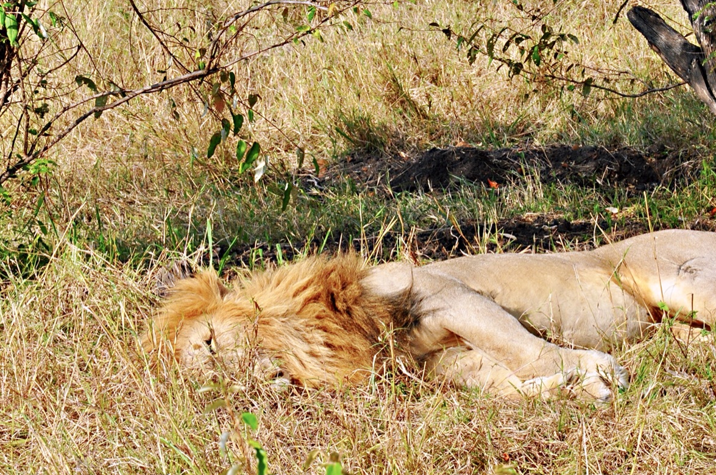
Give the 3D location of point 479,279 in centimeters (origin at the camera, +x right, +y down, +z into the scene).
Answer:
(51, 18, 917)

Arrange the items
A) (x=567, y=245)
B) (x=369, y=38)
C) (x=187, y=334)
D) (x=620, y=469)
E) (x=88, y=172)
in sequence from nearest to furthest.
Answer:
(x=620, y=469)
(x=187, y=334)
(x=567, y=245)
(x=88, y=172)
(x=369, y=38)

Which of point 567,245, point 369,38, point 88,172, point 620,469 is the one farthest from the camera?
point 369,38

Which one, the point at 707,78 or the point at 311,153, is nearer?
the point at 707,78

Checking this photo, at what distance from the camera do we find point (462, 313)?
863 centimetres

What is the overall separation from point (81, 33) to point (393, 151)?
11.8 ft

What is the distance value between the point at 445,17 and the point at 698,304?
905 centimetres

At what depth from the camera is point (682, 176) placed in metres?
13.0

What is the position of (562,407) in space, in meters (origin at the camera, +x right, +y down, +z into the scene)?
(0.71, 0.59, 7.55)

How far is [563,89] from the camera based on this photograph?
15.6 metres

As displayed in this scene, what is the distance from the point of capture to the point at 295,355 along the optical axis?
8.17 meters

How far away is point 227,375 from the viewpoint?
7961 mm

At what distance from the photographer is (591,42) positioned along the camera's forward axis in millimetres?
16661

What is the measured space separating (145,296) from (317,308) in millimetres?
1158

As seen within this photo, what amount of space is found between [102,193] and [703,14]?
163 inches

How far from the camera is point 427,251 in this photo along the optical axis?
11479 mm

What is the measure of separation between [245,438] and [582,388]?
151cm

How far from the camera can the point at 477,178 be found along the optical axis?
13631mm

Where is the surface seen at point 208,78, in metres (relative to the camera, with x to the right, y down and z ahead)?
(-0.63, -0.67, 9.17)

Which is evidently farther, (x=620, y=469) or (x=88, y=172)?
(x=88, y=172)

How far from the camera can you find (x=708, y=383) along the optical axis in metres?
7.89

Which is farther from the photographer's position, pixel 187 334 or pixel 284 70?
pixel 284 70

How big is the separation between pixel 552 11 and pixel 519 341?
9071 millimetres
